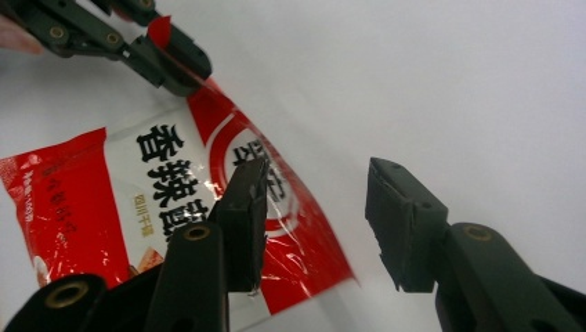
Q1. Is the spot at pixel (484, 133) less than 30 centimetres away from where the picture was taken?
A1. Yes.

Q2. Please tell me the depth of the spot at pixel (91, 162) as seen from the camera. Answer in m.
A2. 0.185 metres.

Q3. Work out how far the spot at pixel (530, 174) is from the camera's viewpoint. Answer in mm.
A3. 168 millimetres.

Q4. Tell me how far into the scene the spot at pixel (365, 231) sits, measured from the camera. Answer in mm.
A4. 168 millimetres.

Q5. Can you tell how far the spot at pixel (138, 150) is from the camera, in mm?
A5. 189 millimetres.

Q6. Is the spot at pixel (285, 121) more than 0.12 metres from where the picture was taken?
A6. Yes.

